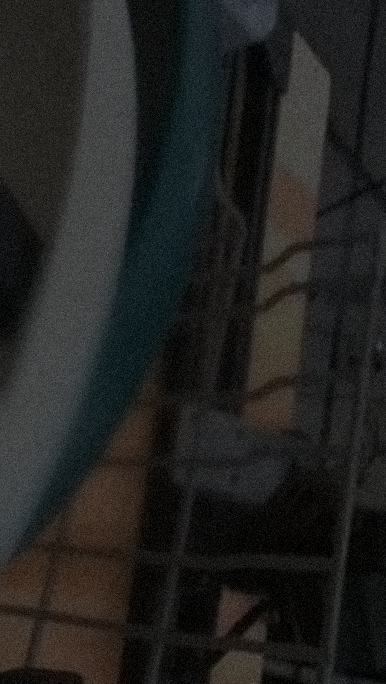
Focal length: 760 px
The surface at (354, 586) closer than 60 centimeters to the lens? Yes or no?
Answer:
Yes.
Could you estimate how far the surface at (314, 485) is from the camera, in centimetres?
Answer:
42.6
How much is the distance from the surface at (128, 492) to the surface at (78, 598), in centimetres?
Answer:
7.0
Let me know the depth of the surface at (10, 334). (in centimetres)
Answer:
9.7
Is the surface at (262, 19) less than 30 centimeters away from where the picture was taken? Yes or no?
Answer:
No.
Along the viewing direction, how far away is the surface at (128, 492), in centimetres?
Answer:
44.9
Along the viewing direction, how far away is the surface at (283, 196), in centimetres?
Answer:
60.0
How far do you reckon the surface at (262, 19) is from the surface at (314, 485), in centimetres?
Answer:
27.4
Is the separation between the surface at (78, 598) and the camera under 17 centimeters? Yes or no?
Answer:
No.
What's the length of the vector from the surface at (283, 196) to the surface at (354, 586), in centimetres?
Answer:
33.0
